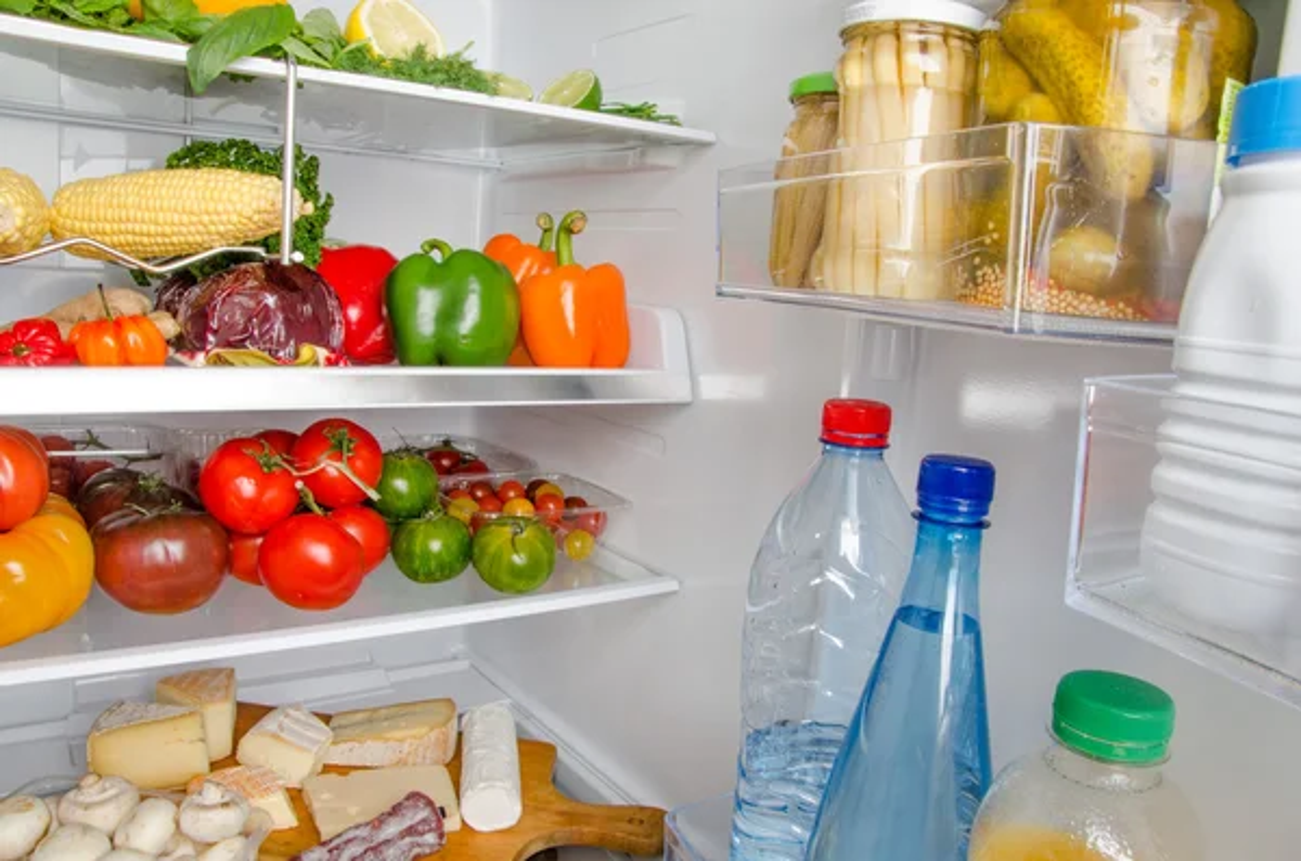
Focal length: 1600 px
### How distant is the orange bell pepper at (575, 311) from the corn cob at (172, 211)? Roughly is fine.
269 millimeters

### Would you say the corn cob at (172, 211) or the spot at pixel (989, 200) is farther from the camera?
the corn cob at (172, 211)

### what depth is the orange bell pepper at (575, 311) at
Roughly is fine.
1078 millimeters

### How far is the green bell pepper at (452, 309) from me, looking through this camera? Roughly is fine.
1042 millimeters

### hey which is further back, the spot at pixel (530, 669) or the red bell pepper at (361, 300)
the spot at pixel (530, 669)

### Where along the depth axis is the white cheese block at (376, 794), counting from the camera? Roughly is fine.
1074 millimeters

